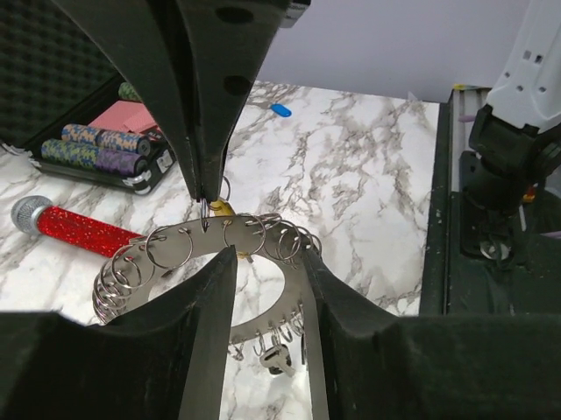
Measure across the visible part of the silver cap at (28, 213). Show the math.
Real size ~ 4.7 cm
Opposite edges: (22, 231), (36, 196)
Apparent size = sqrt((36 - 22)**2 + (231 - 196)**2) = 38 px
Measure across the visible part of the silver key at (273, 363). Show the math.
Real size ~ 2.4 cm
Opposite edges: (264, 367), (290, 358)
Apparent size = sqrt((290 - 264)**2 + (367 - 358)**2) = 28 px
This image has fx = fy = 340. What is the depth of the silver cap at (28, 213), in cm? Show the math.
Depth = focal length * real size / apparent size = 340 * 4.7 / 38 = 42.1 cm
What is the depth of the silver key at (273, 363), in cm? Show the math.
Depth = focal length * real size / apparent size = 340 * 2.4 / 28 = 29.1 cm
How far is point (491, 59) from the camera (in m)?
0.604
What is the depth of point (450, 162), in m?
0.520
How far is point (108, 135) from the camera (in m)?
0.531
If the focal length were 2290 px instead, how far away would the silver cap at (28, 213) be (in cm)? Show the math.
Depth = focal length * real size / apparent size = 2290 * 4.7 / 38 = 283.2 cm
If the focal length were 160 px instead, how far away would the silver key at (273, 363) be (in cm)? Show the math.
Depth = focal length * real size / apparent size = 160 * 2.4 / 28 = 13.7 cm
